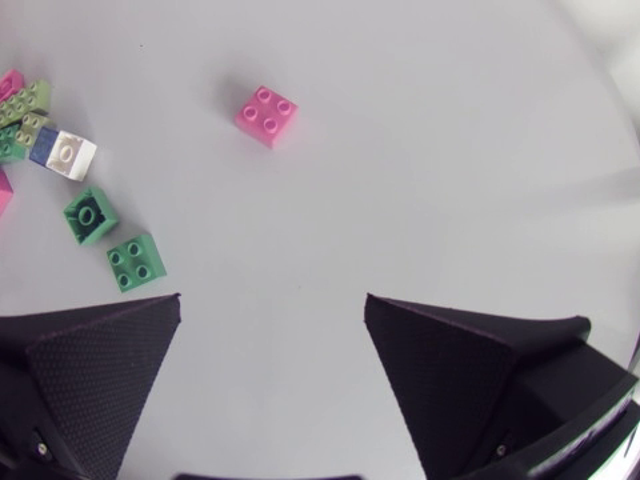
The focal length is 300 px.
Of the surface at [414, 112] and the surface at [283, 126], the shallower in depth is the surface at [283, 126].
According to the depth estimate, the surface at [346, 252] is 21.1 cm from the camera.
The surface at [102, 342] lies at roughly 5.7 cm from the camera.
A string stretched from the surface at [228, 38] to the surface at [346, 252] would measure 19.5 cm.
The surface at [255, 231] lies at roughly 20.2 cm from the camera.
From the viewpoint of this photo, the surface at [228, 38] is 20.0 cm away.
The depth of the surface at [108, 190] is 18.5 cm.
